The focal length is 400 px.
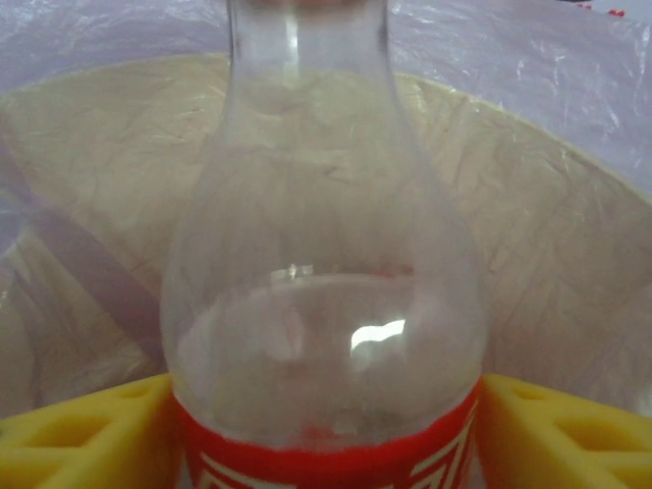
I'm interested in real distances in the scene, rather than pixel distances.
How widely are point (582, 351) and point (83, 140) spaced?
0.677 feet

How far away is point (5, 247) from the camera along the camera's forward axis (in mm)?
147

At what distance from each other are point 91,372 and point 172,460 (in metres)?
0.157

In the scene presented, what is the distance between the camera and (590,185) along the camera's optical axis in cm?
13.7

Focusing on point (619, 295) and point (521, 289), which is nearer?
point (619, 295)

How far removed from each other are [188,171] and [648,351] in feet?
0.612

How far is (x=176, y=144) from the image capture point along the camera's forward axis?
0.560ft

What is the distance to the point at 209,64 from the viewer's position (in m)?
0.153

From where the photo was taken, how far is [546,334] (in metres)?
0.169

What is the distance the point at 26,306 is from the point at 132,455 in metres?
0.131

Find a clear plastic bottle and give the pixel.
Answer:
(326, 285)

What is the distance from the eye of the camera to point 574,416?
70mm

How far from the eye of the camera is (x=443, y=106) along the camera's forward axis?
159 millimetres

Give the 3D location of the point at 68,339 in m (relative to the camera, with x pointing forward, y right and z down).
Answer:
(0.188, -0.122, 0.045)

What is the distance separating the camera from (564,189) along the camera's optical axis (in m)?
0.145

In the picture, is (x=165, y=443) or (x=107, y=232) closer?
(x=165, y=443)

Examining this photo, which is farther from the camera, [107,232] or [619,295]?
[107,232]

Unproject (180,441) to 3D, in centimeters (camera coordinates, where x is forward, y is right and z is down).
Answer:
(8.9, -3.3, 4.4)
